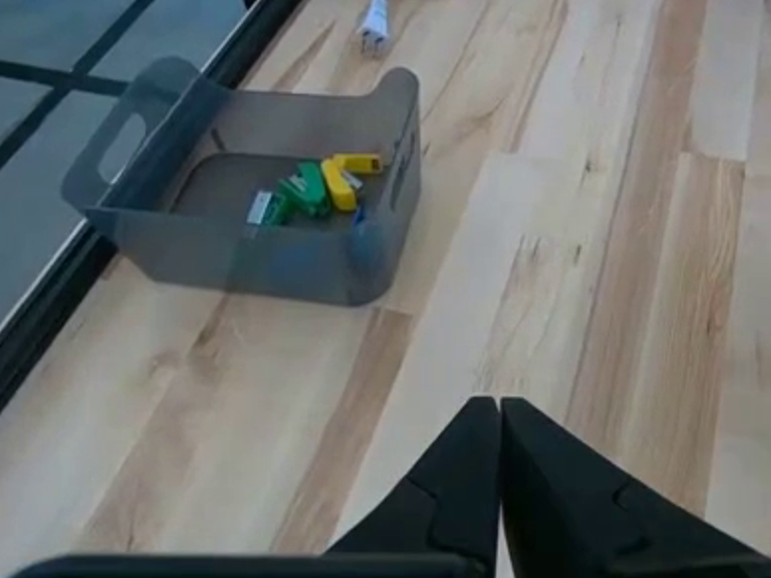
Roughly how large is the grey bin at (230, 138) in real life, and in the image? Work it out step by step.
True span ≈ 21.2 cm
Opposite edges: (71, 171), (419, 189)
Span in the image = √((419 − 71)² + (189 − 171)²) = 348 px
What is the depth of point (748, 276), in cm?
39.0
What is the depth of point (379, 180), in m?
0.458
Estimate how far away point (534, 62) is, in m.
0.521
